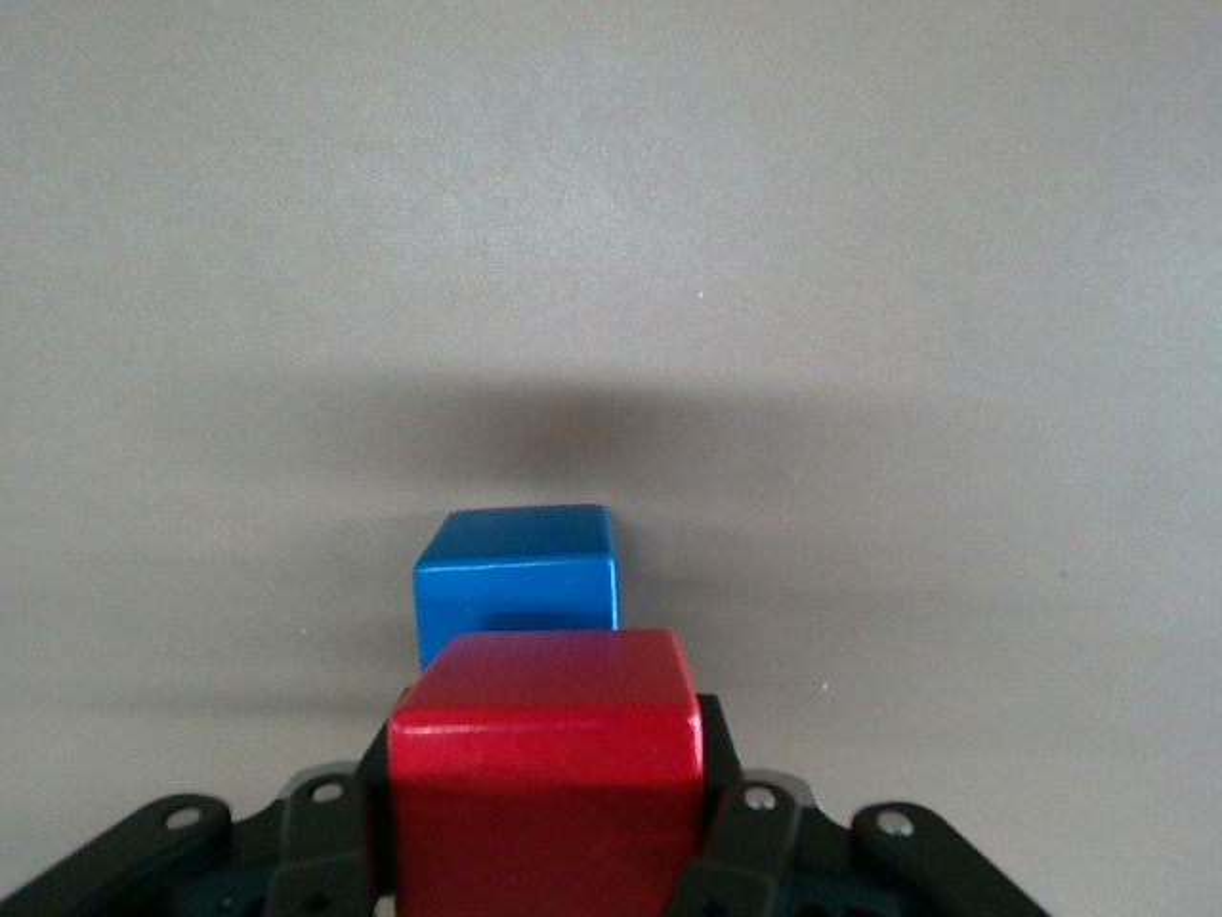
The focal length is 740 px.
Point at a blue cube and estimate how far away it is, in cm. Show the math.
Pixel: (531, 568)
Opposite edges: (415, 593), (616, 567)
Apparent size = sqrt((616 - 415)^2 + (593 - 567)^2) = 203 px
Real size: about 4.9 cm
Distance from the camera = focal length * real size / apparent size = 740 * 4.9 / 203 = 17.9 cm
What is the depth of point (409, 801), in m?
0.115
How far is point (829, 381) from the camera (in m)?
0.221
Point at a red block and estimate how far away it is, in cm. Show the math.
Pixel: (548, 768)
Opposite edges: (390, 773), (701, 773)
Apparent size = 701 - 390 = 311 px
Real size: about 4.9 cm
Distance from the camera = focal length * real size / apparent size = 740 * 4.9 / 311 = 11.7 cm
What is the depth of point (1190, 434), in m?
0.230
